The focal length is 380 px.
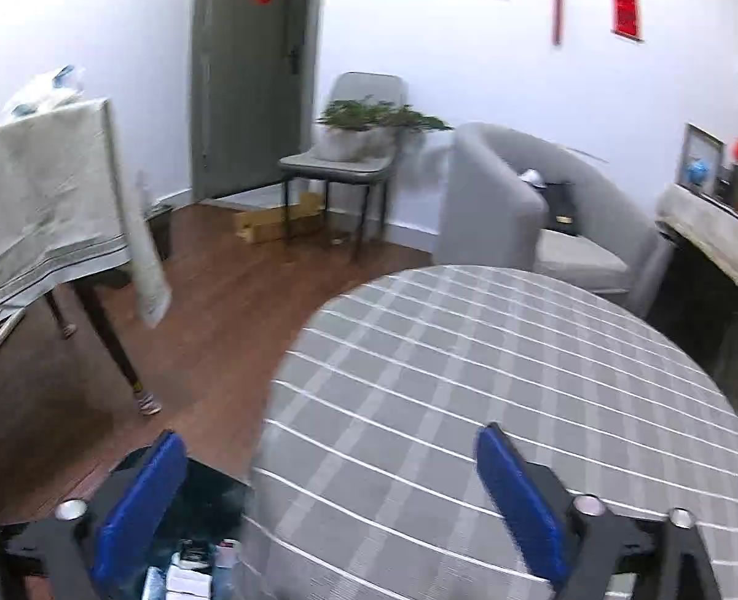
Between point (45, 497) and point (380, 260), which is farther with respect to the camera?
point (380, 260)

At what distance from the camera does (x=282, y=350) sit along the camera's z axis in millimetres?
1078

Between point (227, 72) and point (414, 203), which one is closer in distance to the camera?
point (414, 203)

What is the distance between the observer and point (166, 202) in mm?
2019

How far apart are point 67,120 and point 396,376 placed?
577 mm

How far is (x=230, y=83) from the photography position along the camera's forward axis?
2060 millimetres

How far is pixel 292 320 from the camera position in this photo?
1.214 metres

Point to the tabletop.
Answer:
(514,374)

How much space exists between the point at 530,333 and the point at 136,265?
616mm

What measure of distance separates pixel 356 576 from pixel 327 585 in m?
0.014

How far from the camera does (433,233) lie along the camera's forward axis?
5.837ft

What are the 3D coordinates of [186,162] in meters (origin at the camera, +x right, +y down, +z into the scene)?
(-1.134, -0.895, 2.086)

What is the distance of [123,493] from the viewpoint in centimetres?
6.6

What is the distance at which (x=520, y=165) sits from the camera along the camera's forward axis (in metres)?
1.368

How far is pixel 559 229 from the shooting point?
1.255m

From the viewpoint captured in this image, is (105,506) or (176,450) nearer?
(105,506)

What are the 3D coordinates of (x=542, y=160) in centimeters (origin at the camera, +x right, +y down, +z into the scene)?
(71.6, -57.2, 135.3)

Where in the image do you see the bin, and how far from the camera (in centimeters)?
(189, 559), 49.1 centimeters

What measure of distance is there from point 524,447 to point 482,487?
0.048 meters
